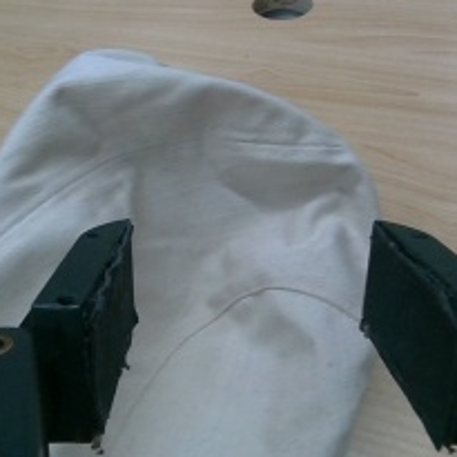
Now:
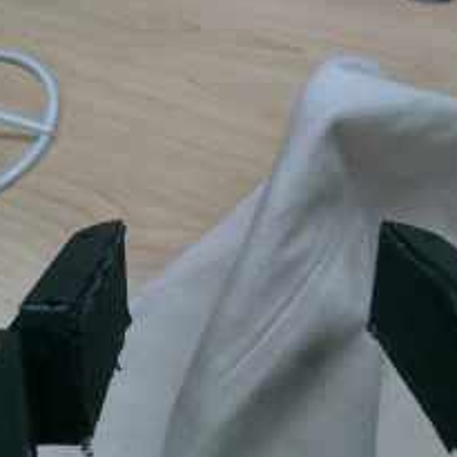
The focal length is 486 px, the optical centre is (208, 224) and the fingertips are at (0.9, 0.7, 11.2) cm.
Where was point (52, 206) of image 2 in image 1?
out of view
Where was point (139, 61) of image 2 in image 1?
[25, 84]
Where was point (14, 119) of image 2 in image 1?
out of view
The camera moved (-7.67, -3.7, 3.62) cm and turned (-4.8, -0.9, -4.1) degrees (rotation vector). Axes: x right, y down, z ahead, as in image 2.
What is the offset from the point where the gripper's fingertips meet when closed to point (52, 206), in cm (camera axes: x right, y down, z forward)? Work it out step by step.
In image 1: out of view, so can't triangulate
Estimated depth ≈ 25.2 cm
Right of the camera = (x − centre x) × depth / focal length = (52 − 208) × 25.2 / 486 = -8.1 cm
Down from the camera = (y − centre y) × depth / focal length = (206 − 224) × 25.2 / 486 = -0.9 cm
From the fingertips = (right, down, depth) − fingertips = (-8.1, -0.9, 25.2) − (0.9, 0.7, 11.2) = (-9.0, -1.6, 14.0) cm
Would closing now pinch that exact spot? no
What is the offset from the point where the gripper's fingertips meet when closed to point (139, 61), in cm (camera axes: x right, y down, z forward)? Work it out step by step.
In image 1: (25, 84)
Lens distortion: small
Without the rotation = (25, 84) rotated by (4.8, 0.9, 4.1) degrees = (41, 27)
Parallax in x = 41 − 139 = -98 px
Pixels from centre = 41 − 208 = -167 px
Depth = (focal length × move right − pixels from centre × move ahead) / parallax = (486 × (-7.67) − (-167) × 3.62) / (-98) = (-3727.62 − (-604.54)) / (-98) = -3123.08 / (-98) = 31.9 cm
Right of the camera = (x − centre x) × depth / focal length = (139 − 208) × 31.9 / 486 = -4.5 cm
Down from the camera = (y − centre y) × depth / focal length = (61 − 224) × 31.9 / 486 = -10.7 cm
From the fingertips = (right, down, depth) − fingertips = (-4.5, -10.7, 31.9) − (0.9, 0.7, 11.2) = (-5.4, -11.4, 20.7) cm
Would closing now pinch that exact spot? no
